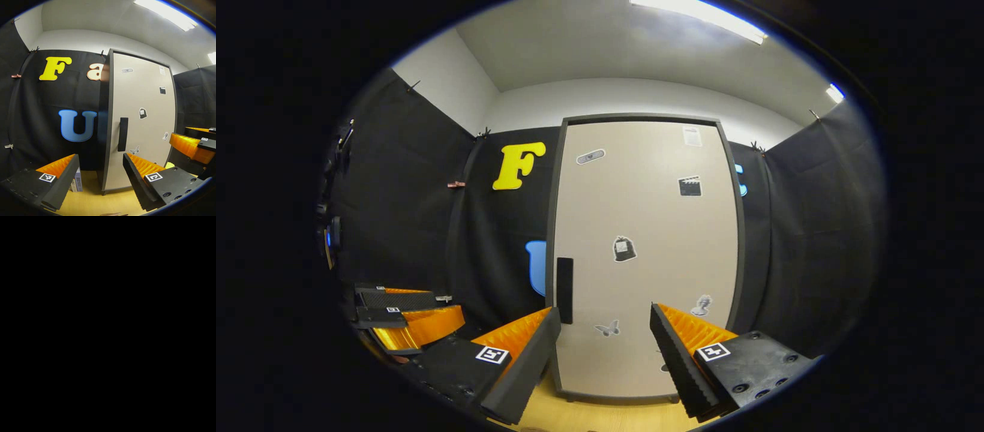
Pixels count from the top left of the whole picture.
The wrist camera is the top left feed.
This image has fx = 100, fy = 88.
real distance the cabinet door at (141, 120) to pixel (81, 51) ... 1042 millimeters
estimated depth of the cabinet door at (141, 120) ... 384 millimeters
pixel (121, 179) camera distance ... 345 millimeters
